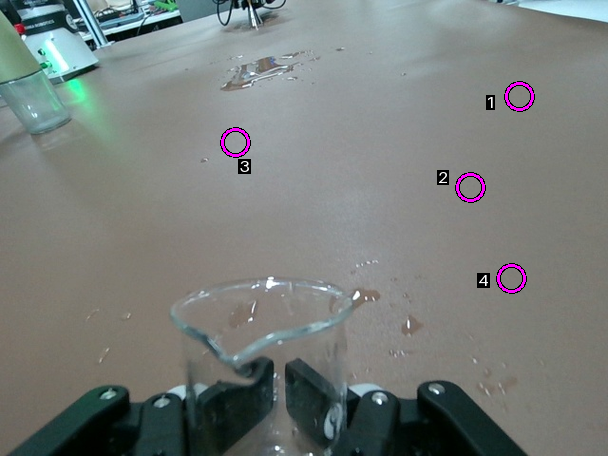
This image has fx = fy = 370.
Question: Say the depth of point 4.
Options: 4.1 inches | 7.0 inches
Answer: 7.0 inches

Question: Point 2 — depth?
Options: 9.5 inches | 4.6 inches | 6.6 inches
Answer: 9.5 inches

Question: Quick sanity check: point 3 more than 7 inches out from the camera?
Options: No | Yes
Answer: Yes

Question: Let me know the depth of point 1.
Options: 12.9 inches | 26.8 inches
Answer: 12.9 inches

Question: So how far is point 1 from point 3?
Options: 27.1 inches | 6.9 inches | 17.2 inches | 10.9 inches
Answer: 10.9 inches

